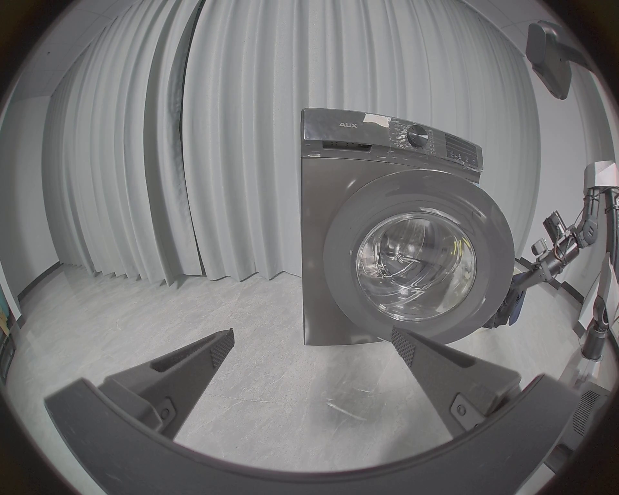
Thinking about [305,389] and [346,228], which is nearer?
[346,228]

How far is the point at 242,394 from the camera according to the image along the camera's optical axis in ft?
1.489

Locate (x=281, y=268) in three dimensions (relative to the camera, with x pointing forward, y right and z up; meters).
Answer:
(1.164, -0.193, -0.151)

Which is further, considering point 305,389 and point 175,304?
point 175,304

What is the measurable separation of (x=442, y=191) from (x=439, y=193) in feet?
0.040

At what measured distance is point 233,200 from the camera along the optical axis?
35.66 inches

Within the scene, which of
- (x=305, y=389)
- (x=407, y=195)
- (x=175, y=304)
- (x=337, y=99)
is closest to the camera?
(x=407, y=195)

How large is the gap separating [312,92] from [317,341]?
1247 mm

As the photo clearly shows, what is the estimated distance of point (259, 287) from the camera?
1.059m

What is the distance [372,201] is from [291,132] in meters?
0.672

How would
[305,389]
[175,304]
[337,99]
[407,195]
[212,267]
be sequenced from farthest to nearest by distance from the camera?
[212,267] → [175,304] → [337,99] → [305,389] → [407,195]

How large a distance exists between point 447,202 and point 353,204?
0.983ft

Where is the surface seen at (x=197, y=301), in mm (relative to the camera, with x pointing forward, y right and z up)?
(895, -690, -334)

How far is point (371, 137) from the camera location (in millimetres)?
343

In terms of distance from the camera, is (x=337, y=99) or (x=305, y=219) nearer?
(x=305, y=219)

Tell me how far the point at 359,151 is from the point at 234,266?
98.8 centimetres

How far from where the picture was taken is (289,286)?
108.1 cm

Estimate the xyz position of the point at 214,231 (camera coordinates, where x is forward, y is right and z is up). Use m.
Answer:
(0.998, -0.606, 0.101)

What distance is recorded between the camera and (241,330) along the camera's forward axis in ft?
2.411

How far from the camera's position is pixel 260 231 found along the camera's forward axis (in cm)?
98.2

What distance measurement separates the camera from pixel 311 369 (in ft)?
1.862

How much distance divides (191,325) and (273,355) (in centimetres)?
47.1

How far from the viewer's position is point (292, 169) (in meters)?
0.855
